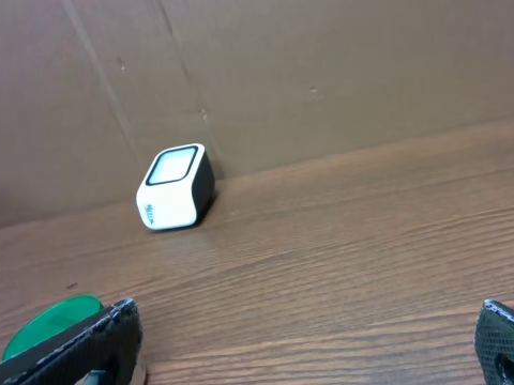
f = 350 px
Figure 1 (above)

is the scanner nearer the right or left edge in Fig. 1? left
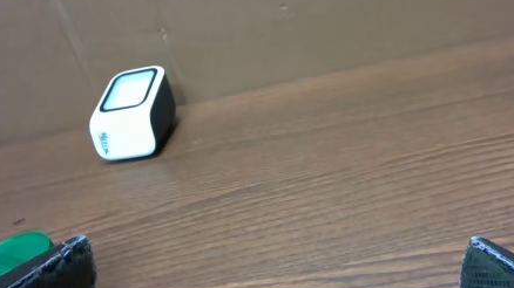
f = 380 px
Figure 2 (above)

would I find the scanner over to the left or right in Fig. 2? left
